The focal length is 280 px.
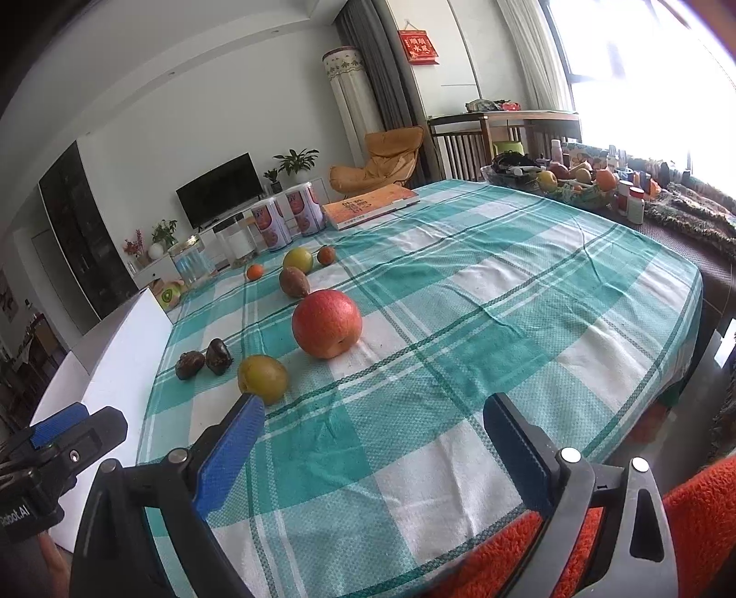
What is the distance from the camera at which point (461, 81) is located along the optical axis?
1.927 metres

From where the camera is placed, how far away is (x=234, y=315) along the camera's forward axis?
42.5 cm

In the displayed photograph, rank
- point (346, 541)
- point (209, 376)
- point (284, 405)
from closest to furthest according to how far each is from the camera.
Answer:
1. point (346, 541)
2. point (284, 405)
3. point (209, 376)

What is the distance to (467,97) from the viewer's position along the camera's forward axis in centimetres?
202.2

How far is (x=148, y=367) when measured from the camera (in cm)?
34.3

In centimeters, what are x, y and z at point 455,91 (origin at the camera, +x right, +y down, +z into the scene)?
(77.8, -212.0, 196.4)

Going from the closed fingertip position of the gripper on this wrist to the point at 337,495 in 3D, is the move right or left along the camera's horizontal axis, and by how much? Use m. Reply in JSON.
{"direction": "left", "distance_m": 0.025}

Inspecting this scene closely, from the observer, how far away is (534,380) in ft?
0.641

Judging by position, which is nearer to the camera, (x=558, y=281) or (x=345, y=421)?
(x=345, y=421)

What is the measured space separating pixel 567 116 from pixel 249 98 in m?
3.126

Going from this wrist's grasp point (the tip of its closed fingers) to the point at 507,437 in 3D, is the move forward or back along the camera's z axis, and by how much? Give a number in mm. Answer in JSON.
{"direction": "back", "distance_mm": 45}

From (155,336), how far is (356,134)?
278.4 cm

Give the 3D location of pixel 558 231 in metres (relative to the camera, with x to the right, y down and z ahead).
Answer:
(0.294, -0.134, 0.363)

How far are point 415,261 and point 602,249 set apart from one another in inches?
11.18

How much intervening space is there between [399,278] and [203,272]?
1.639 feet

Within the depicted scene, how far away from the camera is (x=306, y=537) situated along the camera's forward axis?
14.3cm

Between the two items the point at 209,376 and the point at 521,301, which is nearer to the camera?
the point at 521,301

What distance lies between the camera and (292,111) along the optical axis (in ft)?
7.605

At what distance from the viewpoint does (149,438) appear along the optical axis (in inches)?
9.65

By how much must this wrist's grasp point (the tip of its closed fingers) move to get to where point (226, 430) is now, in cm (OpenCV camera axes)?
(-5.1, 0.2, -4.8)

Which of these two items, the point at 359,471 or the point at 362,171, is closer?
the point at 359,471

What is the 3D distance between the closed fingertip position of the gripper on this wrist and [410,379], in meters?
0.112

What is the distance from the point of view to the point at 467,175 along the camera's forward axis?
210.3 cm

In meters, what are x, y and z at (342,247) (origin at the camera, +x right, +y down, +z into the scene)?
(-0.055, -0.128, 0.516)

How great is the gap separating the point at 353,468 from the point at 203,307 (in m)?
0.475

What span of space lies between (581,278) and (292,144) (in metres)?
3.043

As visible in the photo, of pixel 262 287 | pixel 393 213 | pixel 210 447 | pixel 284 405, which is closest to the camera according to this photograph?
pixel 210 447
